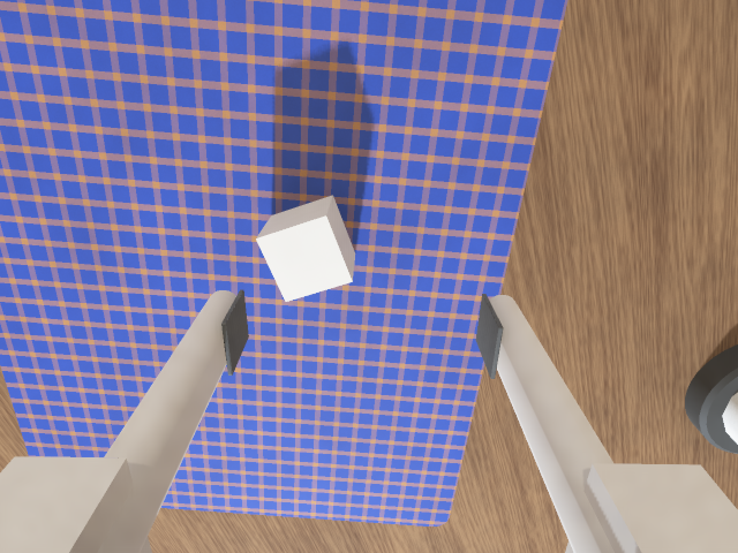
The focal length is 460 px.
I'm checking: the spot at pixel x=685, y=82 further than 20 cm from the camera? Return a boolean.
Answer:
True
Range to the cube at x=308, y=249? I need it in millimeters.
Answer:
The depth is 252 mm.
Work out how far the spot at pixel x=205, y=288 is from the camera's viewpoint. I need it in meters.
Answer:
The camera is 0.309 m from the spot at pixel x=205, y=288.
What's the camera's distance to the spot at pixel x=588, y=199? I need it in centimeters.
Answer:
The spot at pixel x=588, y=199 sits about 28.0 cm away.
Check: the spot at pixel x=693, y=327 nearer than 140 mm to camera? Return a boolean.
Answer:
False
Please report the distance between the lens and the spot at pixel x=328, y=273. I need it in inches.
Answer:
The depth is 10.2 in.
